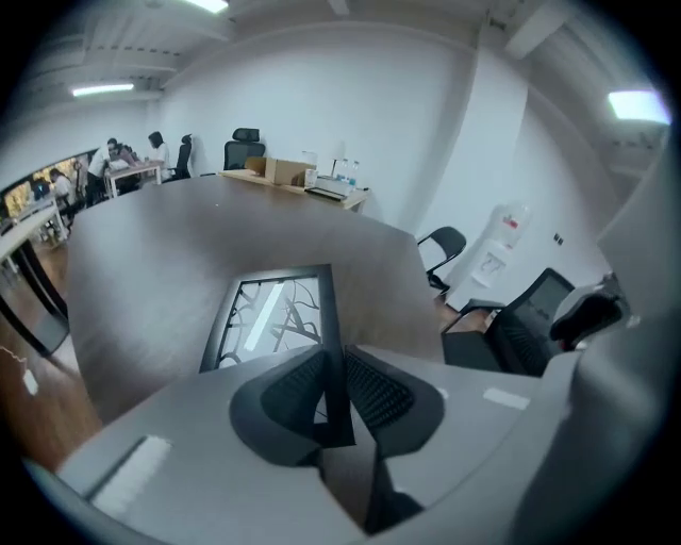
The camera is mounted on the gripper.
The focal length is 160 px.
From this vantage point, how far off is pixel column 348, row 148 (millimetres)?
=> Around 1214 mm.
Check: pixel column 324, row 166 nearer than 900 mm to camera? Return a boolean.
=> False
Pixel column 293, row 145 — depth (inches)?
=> About 50.6 in.
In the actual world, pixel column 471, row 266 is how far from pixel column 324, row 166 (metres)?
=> About 1.668 m, straight-line.
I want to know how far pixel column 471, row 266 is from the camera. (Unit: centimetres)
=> Somewhere near 125.2 cm.
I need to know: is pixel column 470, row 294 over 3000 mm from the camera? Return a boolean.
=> False
